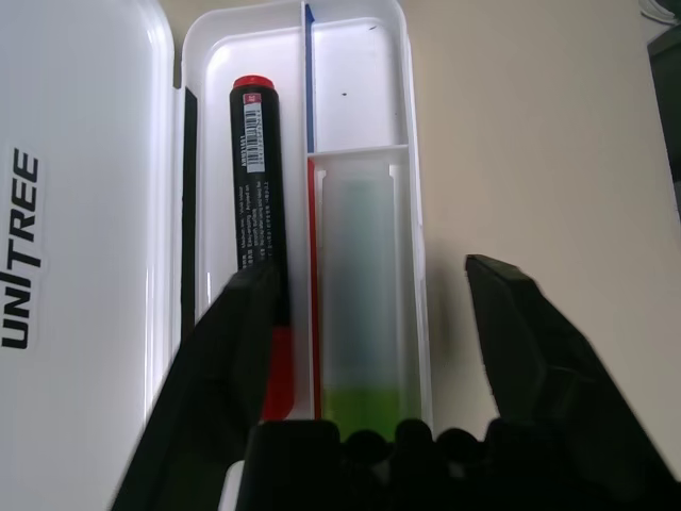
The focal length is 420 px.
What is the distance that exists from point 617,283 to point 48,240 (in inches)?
7.11

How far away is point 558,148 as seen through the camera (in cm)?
15.1

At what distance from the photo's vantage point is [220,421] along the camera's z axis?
0.08 metres

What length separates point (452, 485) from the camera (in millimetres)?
56

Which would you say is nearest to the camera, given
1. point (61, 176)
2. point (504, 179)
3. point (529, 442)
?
point (529, 442)

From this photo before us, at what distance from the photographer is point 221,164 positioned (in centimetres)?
16.3

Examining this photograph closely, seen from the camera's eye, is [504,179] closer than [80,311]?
No

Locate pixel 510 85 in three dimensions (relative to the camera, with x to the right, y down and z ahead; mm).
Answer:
(64, -63, 156)

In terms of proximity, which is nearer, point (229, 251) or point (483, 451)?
point (483, 451)

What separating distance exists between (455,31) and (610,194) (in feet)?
0.28

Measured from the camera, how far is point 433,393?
0.15m

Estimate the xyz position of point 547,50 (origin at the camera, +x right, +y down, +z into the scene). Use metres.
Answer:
(0.078, -0.076, 0.156)

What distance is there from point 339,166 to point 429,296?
5.8 centimetres

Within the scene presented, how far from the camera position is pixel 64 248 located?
0.409 feet

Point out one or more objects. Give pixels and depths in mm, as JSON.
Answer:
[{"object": "pale-green-and-white stick", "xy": [362, 266], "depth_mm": 149}]

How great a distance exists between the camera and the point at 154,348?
0.15 m

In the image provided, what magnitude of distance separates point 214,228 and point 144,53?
6.9 cm

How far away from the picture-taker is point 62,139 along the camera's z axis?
12.6 cm
